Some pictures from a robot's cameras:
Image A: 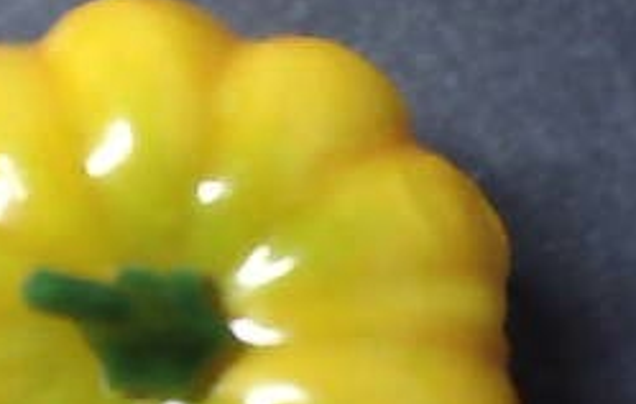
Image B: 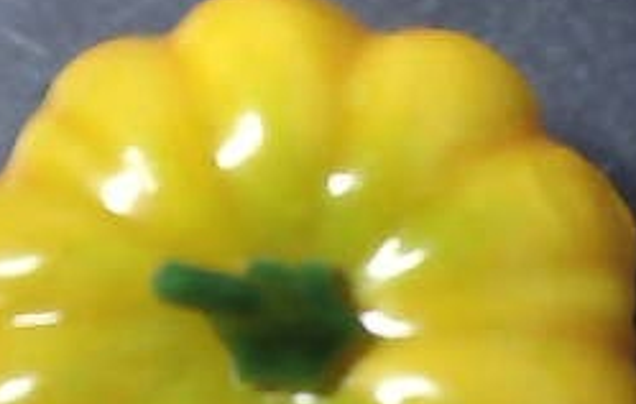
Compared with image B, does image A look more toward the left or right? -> Right
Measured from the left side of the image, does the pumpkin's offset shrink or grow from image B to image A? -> Shrink
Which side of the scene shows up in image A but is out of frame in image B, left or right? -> Right
